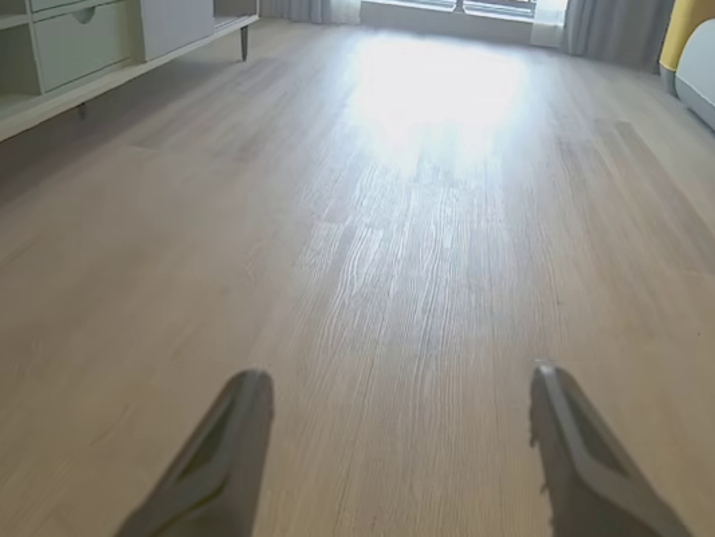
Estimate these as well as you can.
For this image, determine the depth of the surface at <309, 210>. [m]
The surface at <309, 210> sits about 1.427 metres away.
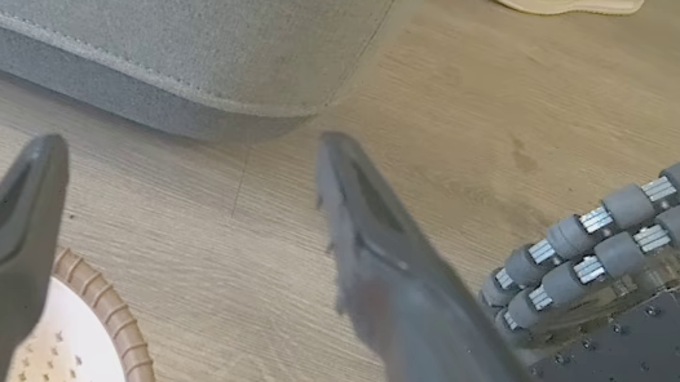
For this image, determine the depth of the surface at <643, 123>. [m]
The surface at <643, 123> sits about 0.766 metres away.
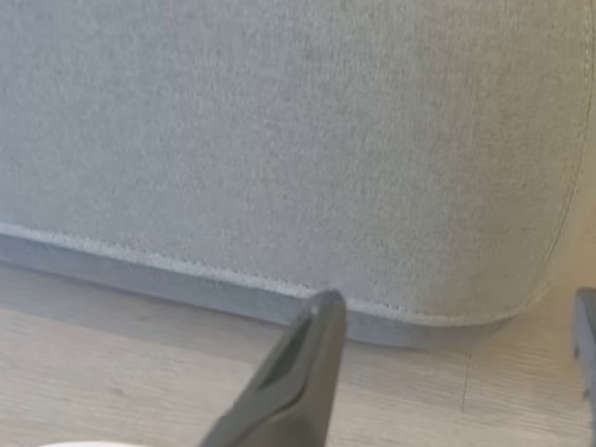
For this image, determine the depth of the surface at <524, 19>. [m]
The surface at <524, 19> sits about 0.237 metres away.
